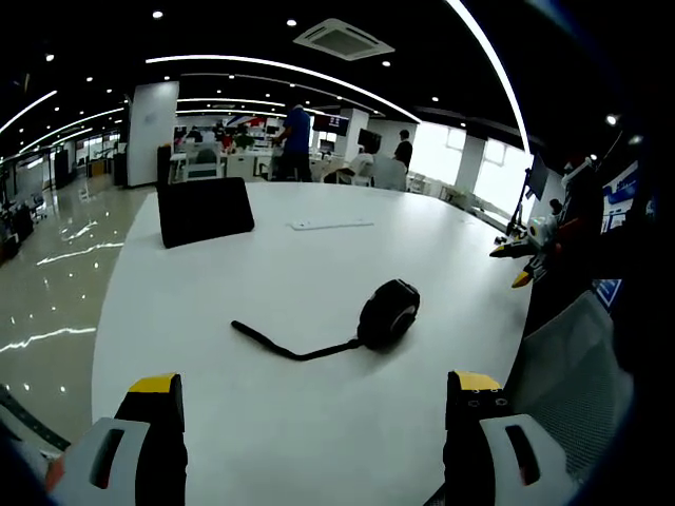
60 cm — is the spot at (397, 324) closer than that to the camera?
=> yes
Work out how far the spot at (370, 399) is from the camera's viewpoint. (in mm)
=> approx. 222 mm
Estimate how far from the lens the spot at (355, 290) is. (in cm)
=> approx. 39.5 cm
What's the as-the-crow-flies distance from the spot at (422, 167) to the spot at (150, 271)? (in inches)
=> approx. 259.6 in
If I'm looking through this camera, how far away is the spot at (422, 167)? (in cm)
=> approx. 545.2 cm
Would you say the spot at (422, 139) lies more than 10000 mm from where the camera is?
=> no
